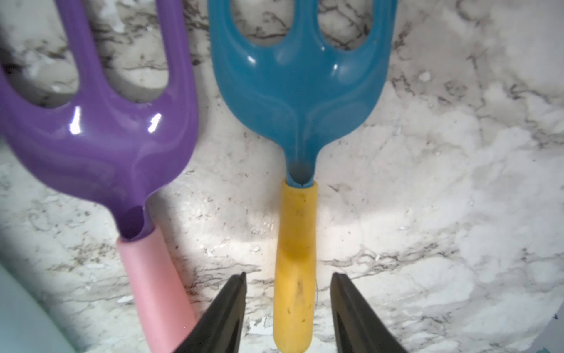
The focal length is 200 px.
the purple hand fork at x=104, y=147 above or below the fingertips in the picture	above
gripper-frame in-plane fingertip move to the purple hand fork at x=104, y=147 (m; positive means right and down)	-0.072, -0.062
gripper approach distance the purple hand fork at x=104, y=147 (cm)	1.2
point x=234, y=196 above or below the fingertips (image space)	above
